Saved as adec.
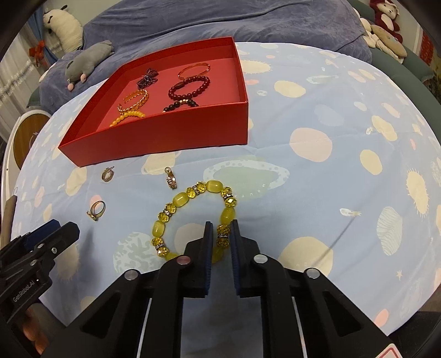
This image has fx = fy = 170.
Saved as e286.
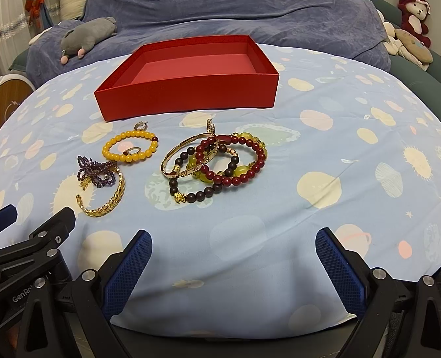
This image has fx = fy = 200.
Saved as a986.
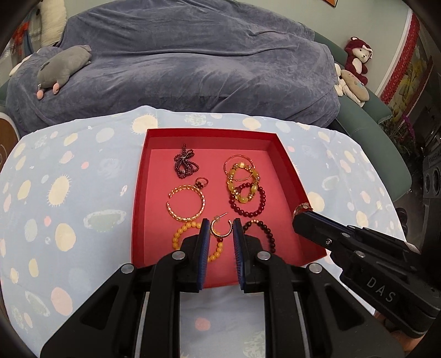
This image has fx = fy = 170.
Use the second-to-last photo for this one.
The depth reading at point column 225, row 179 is 16.9 centimeters.
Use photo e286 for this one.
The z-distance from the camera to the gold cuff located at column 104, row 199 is 17.6 centimeters.
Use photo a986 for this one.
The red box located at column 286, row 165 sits 28.4 centimeters from the camera.
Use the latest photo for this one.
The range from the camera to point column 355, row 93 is 115.6 centimeters.
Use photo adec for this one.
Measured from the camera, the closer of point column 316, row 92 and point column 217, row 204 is point column 217, row 204.
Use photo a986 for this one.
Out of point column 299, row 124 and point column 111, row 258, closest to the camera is point column 111, row 258.
